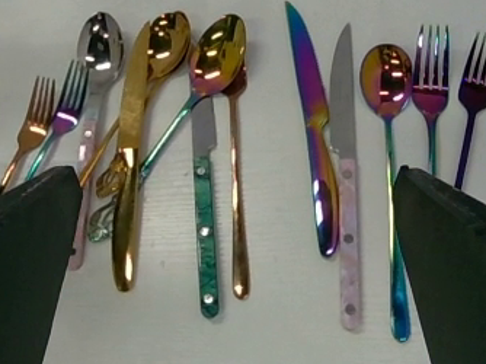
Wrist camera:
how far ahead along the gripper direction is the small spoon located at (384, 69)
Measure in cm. That'd be 21.3 cm.
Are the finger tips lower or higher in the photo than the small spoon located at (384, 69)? The finger tips are lower in the photo.
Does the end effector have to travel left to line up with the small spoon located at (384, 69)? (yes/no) no
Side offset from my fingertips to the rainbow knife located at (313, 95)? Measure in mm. 61 mm to the right, roughly.
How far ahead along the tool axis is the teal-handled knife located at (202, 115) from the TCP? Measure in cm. It's 20.4 cm.
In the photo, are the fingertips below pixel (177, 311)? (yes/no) No.
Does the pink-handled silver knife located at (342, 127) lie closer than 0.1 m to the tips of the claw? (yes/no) no
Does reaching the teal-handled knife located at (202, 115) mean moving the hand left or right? Confirmed: left.
